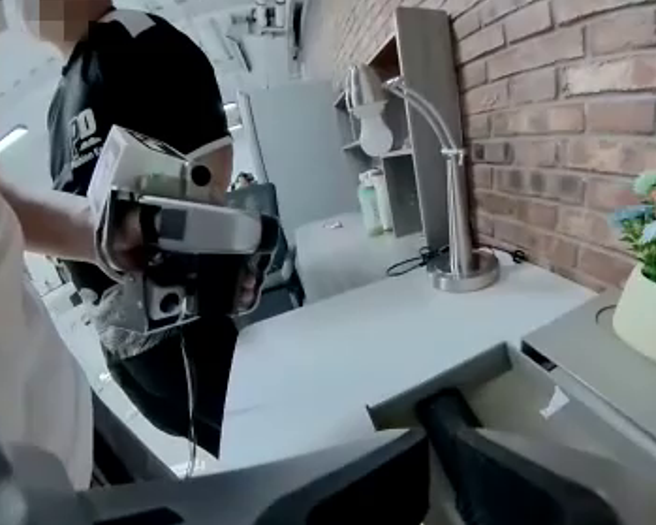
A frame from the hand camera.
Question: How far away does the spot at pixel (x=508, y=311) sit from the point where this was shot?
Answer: about 374 millimeters

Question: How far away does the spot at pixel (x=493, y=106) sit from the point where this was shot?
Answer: about 492 millimeters

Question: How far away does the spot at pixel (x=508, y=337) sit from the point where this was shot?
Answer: about 323 millimeters

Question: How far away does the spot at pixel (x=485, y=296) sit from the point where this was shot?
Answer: about 435 millimeters

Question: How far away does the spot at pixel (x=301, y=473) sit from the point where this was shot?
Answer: about 73 millimeters

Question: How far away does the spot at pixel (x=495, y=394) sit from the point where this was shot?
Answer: about 249 millimeters

